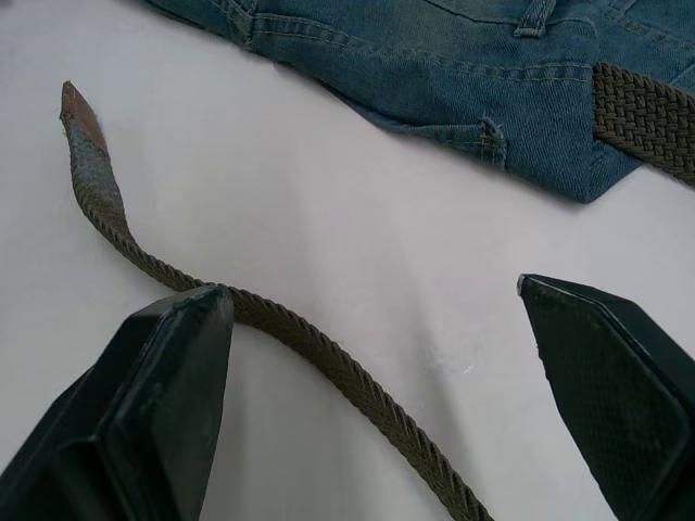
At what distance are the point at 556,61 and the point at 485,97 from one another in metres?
0.041

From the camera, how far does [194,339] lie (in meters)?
0.073

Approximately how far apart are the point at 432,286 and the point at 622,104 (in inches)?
5.38

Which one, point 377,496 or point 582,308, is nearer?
point 582,308

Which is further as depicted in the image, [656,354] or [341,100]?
[341,100]

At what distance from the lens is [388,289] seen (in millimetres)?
166

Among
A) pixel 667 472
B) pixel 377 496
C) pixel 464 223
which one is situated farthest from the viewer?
pixel 464 223

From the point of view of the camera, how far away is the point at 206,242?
167 millimetres

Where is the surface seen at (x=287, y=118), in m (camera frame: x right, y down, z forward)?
(-0.031, -0.069, 0.211)

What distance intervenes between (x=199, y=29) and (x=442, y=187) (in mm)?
168

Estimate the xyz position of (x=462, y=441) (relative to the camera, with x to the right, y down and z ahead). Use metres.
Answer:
(0.037, 0.060, 0.138)

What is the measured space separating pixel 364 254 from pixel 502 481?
3.65 inches

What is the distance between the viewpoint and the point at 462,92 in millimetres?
198

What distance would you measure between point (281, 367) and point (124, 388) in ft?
0.292

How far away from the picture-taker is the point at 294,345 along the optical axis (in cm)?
14.2

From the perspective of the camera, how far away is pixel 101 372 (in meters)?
0.060

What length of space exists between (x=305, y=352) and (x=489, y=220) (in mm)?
99

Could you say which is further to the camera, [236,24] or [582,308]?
[236,24]

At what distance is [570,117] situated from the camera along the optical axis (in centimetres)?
19.3

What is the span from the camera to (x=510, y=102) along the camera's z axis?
0.644ft

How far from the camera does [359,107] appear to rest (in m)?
0.213

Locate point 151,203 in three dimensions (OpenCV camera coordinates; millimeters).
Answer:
(-82, -22, 173)

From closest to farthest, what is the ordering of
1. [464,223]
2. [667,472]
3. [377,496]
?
[667,472], [377,496], [464,223]
